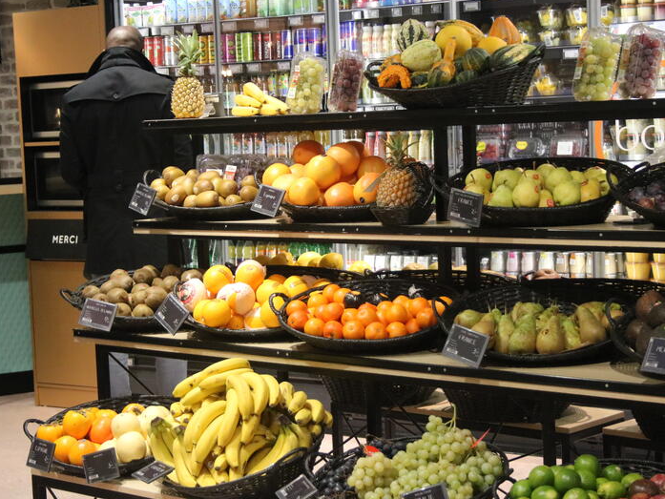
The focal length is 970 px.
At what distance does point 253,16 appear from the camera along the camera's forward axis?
6484 millimetres

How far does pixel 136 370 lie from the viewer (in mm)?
6532

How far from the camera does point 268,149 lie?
260 inches

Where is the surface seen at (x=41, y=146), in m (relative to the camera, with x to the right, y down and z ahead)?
(-1.82, -0.64, 6.08)

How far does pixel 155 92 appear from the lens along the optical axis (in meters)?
4.87

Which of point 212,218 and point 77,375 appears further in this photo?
point 77,375

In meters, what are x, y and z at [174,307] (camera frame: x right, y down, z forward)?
(-0.57, 0.21, 3.49)

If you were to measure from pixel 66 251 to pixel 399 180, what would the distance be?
340 cm

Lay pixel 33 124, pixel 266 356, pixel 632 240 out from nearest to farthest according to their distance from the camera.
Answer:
1. pixel 632 240
2. pixel 266 356
3. pixel 33 124

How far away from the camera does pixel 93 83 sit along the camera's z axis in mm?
4908

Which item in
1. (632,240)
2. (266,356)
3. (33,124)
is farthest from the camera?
(33,124)

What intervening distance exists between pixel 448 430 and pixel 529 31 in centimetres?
366

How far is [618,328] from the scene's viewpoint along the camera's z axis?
2814mm

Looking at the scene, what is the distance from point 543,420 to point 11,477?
308 cm

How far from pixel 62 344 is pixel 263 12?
8.27 feet

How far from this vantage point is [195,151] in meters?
5.27

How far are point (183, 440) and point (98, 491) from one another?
37cm

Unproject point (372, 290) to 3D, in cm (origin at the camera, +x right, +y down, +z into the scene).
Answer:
(15, 15, 354)

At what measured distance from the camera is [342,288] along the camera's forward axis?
3.31 m

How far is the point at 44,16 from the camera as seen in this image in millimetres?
5965

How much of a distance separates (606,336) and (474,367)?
40cm

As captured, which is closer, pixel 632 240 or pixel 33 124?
pixel 632 240

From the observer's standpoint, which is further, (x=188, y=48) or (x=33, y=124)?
(x=33, y=124)
